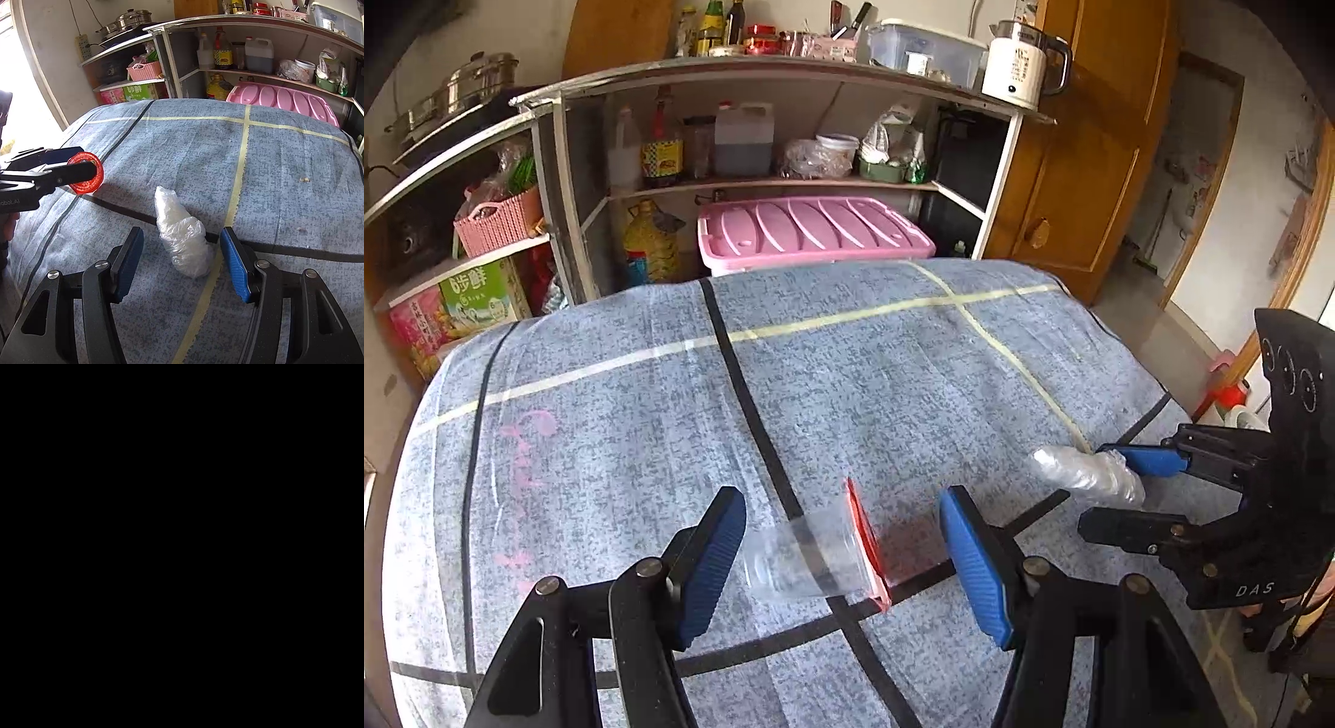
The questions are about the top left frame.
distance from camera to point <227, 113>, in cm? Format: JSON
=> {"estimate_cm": 22.5}
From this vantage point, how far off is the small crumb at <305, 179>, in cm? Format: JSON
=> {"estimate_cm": 13.3}
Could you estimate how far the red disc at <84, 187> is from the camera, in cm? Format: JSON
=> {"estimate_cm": 15.8}
